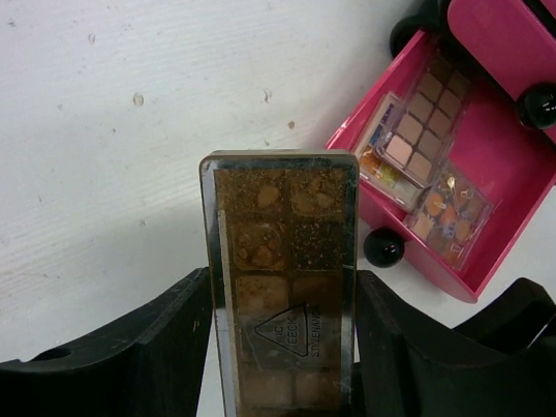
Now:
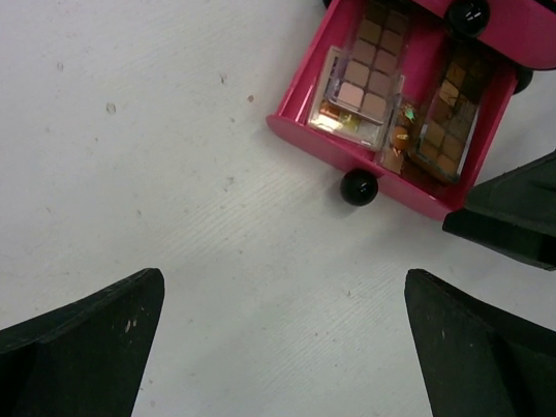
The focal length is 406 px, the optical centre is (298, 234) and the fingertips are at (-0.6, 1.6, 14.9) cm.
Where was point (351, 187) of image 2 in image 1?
[376, 246]
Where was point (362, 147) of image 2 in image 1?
[395, 205]
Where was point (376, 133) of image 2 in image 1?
[412, 195]
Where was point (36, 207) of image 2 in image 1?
[26, 193]
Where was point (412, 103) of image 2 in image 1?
[456, 173]
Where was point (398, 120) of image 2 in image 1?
[437, 186]
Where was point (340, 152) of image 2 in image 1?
[372, 205]
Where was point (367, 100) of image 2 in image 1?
[414, 160]
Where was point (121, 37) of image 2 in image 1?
[167, 23]
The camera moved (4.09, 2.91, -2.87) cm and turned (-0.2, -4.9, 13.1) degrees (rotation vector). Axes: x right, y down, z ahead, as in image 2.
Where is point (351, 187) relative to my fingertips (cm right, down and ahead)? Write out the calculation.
Same point in image 1: (376, 246)
Lens distortion: small
Without the rotation = (376, 246) rotated by (0.2, 4.9, -13.1) degrees = (413, 222)
Shift in x = 413 − 351 = 62 px
Pixels from centre = 413 − 298 = 115 px
Depth = (focal length × move right − pixels from centre × move ahead) / shift = (406 × 4.09 − 115 × (-2.87)) / 62 = (1660.54 − (-330.05)) / 62 = 1990.59 / 62 = 32.1 cm
Right of the camera = (x − centre x) × depth / focal length = (351 − 298) × 32.1 / 406 = 4.2 cm
Down from the camera = (y − centre y) × depth / focal length = (187 − 234) × 32.1 / 406 = -3.7 cm
Offset = (right, down, depth) − fingertips = (4.2, -3.7, 32.1) − (-0.6, 1.6, 14.9) = (4.8, -5.3, 17.2) cm
Between the fingers? no
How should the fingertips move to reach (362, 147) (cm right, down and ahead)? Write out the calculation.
Same point in image 1: (395, 205)
Lens distortion: small
Without the rotation = (395, 205) rotated by (0.2, 4.9, -13.1) degrees = (423, 177)
Shift in x = 423 − 362 = 61 px
Pixels from centre = 423 − 298 = 125 px
Depth = (focal length × move right − pixels from centre × move ahead) / shift = (406 × 4.09 − 125 × (-2.87)) / 61 = (1660.54 − (-358.75)) / 61 = 2019.29 / 61 = 33.1 cm
Right of the camera = (x − centre x) × depth / focal length = (362 − 298) × 33.1 / 406 = 5.2 cm
Down from the camera = (y − centre y) × depth / focal length = (147 − 234) × 33.1 / 406 = -7.1 cm
Offset = (right, down, depth) − fingertips = (5.2, -7.1, 33.1) − (-0.6, 1.6, 14.9) = (5.8, -8.7, 18.2) cm
Between the fingers? no
